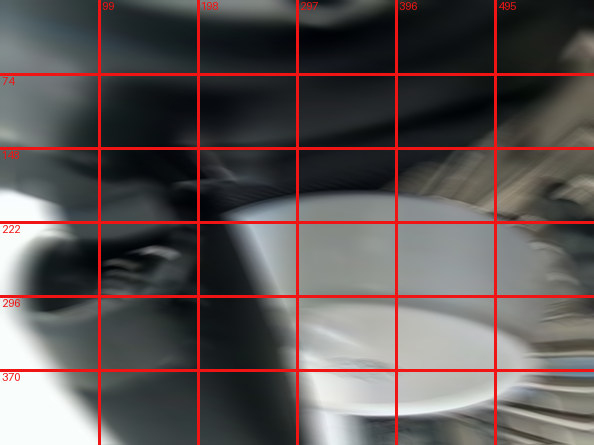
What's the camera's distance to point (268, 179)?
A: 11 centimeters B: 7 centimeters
B
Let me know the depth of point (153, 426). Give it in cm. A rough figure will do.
5 centimeters
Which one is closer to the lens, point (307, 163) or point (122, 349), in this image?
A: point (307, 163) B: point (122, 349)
B
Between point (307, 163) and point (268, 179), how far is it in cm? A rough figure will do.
1 centimeter
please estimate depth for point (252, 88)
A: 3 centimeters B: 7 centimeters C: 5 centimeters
C
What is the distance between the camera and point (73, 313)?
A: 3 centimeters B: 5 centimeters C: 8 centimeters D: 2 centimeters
B
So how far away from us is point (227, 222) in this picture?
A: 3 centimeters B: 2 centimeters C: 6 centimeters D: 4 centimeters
C
